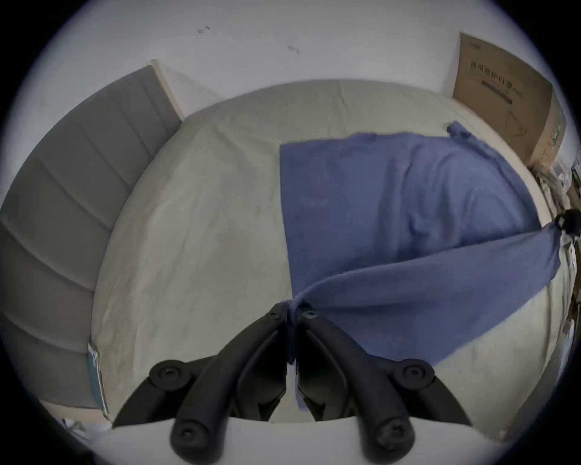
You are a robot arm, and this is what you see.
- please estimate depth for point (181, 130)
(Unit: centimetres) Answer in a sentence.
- From where the picture was taken, point (181, 130) is about 50.7 centimetres away.
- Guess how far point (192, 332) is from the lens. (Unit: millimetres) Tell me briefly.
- Point (192, 332) has a depth from the camera of 152 millimetres.
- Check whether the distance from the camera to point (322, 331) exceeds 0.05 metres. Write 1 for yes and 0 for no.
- 1
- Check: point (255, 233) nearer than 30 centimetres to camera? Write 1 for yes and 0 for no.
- 1
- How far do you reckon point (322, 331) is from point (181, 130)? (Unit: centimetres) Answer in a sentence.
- The vector from point (322, 331) to point (181, 130) has a length of 76.5 centimetres.
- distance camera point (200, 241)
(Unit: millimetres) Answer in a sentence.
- In this image, the depth of point (200, 241) is roughly 210 millimetres.
